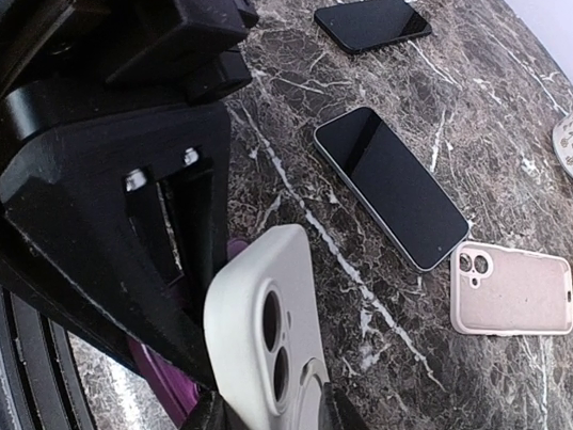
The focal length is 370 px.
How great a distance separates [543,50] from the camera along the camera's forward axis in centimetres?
45.1

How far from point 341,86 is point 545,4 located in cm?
47.1

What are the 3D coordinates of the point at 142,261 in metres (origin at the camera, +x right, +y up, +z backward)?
(-0.029, -0.009, -0.069)

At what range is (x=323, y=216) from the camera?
0.276m

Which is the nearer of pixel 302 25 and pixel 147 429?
pixel 147 429

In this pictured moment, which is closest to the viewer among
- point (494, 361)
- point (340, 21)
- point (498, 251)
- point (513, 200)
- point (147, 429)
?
point (147, 429)

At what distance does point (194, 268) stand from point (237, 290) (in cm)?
2.3

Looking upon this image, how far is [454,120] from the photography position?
340 mm

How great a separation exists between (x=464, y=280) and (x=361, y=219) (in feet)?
0.332

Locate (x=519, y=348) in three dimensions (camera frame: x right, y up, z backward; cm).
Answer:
(20.4, -11.5, -26.0)

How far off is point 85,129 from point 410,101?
338mm

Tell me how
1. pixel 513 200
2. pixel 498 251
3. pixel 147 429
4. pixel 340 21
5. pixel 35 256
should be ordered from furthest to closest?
pixel 340 21
pixel 513 200
pixel 498 251
pixel 147 429
pixel 35 256

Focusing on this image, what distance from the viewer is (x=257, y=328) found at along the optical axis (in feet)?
0.265

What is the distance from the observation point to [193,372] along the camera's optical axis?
85 millimetres

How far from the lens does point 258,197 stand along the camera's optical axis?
27.2cm

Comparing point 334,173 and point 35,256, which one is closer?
point 35,256

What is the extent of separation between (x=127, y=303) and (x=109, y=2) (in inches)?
2.23

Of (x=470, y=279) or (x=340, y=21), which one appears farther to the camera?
(x=340, y=21)

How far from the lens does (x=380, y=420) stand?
8.84 inches

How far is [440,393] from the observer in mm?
238

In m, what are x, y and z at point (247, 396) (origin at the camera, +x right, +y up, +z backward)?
(-0.009, -0.043, -0.079)

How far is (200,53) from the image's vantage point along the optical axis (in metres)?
0.071
